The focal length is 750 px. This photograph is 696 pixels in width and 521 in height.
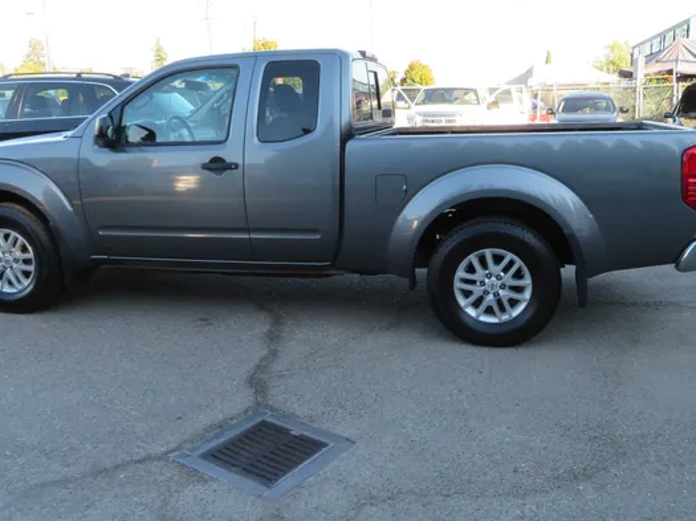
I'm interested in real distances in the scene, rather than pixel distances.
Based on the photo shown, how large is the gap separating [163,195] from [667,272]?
4.64 meters

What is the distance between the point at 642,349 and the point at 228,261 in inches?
114

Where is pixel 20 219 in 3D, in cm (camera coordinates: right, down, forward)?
(-246, -31, 573)

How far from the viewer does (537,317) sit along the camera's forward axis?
4.85 metres

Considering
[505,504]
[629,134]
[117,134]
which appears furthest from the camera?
[117,134]

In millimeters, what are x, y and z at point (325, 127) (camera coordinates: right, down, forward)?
(-152, -901, 5102)

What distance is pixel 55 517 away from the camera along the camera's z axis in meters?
3.13

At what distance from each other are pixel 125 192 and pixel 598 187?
10.8 feet

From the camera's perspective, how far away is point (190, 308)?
6.03 m

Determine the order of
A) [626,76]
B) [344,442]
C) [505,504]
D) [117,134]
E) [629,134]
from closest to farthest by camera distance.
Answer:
[505,504]
[344,442]
[629,134]
[117,134]
[626,76]

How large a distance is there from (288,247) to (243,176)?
579 millimetres

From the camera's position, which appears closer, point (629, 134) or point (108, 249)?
point (629, 134)

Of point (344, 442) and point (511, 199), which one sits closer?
point (344, 442)

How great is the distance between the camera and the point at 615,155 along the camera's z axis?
4.62m

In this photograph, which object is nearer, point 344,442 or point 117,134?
point 344,442

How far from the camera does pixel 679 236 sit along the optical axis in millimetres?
4656

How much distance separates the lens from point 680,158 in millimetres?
4542

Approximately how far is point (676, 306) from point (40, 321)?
4.89 metres

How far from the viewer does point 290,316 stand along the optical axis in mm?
5772

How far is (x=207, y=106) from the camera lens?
5.42 meters

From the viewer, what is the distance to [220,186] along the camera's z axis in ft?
17.3

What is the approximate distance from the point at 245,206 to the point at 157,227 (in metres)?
0.73

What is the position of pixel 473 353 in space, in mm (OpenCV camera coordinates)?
(814, 598, 4874)
